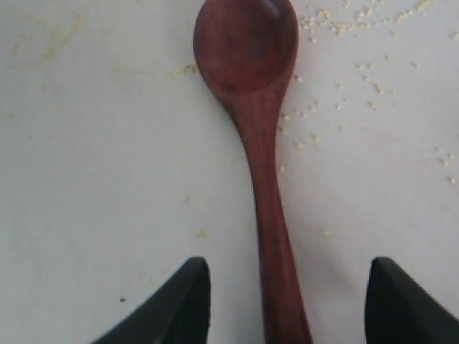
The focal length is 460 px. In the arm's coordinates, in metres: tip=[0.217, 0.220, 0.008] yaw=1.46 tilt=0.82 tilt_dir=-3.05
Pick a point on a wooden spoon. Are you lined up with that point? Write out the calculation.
Wooden spoon: at (245, 41)
Where the gripper would land if it went straight down: (298, 298)
Gap right in the picture: about -0.021 m
Gap up in the picture: about 0.096 m
Picture right, in the arm's axes = (cos(yaw), sin(yaw)) = (cos(1.46), sin(1.46)) = (0.111, 0.994)
Picture up, in the arm's axes = (-sin(yaw), cos(yaw)) = (-0.994, 0.111)
Move = gap right * picture right + gap up * picture up = -0.021 * (0.111, 0.994) + 0.096 * (-0.994, 0.111) = (-0.098, -0.010) m
Target = tip + move = (0.217, 0.220) + (-0.098, -0.010) = (0.119, 0.210) m
Length of the move = sqrt((-0.098)^2 + (-0.010)^2) = 0.099 m
Lined up (within 0.02 m)? 0.099 >= 0.02, so no
